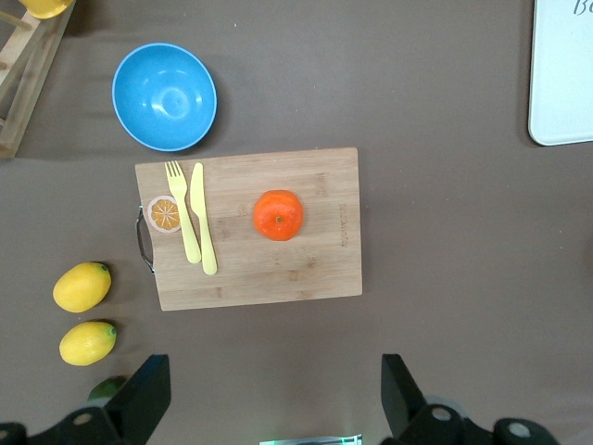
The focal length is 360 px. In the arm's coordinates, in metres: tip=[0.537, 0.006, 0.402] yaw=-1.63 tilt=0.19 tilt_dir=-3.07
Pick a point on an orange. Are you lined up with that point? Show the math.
Orange: at (279, 212)
Spot straight below the gripper: (285, 204)
Gap right in the picture ≈ -0.008 m
Gap up in the picture ≈ -0.012 m
Picture right, in the arm's axes = (cos(yaw), sin(yaw)) = (cos(-1.63), sin(-1.63)) = (-0.059, -0.998)
Picture up, in the arm's axes = (-sin(yaw), cos(yaw)) = (0.998, -0.059)
Move = gap right * picture right + gap up * picture up = -0.008 * (-0.059, -0.998) + (-0.012) * (0.998, -0.059) = (-0.012, 0.009) m
Goal = tip + move = (0.537, 0.006) + (-0.012, 0.009) = (0.525, 0.015) m
Length of the move = sqrt((-0.012)^2 + 0.009^2) = 0.015 m
Lined up (within 0.02 m)? 0.015 < 0.02, so yes
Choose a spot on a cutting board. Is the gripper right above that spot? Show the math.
Cutting board: at (316, 264)
Spot straight below the gripper: (285, 204)
Gap right in the picture ≈ 0.046 m
Gap up in the picture ≈ -0.111 m
Picture right, in the arm's axes = (cos(yaw), sin(yaw)) = (cos(-1.63), sin(-1.63)) = (-0.059, -0.998)
Picture up, in the arm's axes = (-sin(yaw), cos(yaw)) = (0.998, -0.059)
Move = gap right * picture right + gap up * picture up = 0.046 * (-0.059, -0.998) + (-0.111) * (0.998, -0.059) = (-0.113, -0.039) m
Goal = tip + move = (0.537, 0.006) + (-0.113, -0.039) = (0.424, -0.033) m
Length of the move = sqrt((-0.113)^2 + (-0.039)^2) = 0.120 m
Lined up (within 0.02 m)? 0.120 >= 0.02, so no
